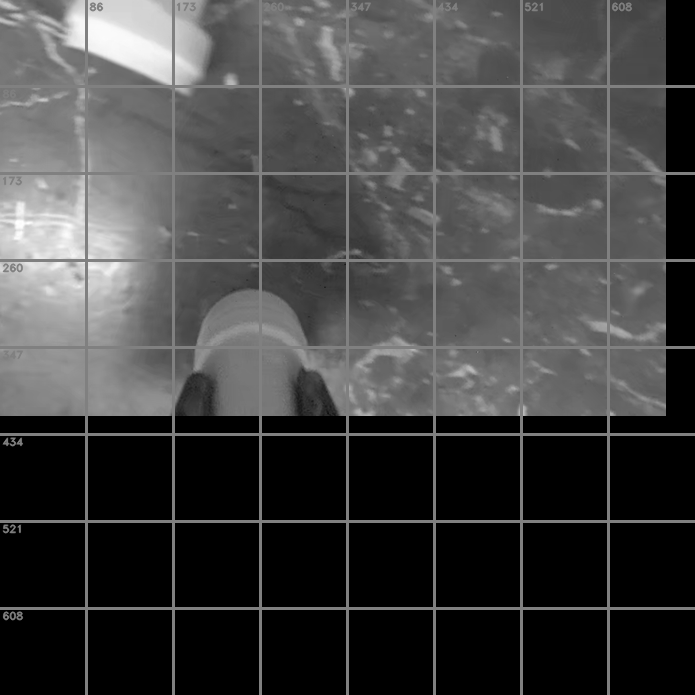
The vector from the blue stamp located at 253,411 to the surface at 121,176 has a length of 0.055 m.
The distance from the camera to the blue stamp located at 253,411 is 0.083 m.
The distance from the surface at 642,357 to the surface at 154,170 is 0.133 m.
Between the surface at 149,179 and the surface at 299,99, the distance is 0.039 m.
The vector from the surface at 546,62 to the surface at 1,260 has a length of 0.136 m.
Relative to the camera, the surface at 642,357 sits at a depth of 0.140 m.
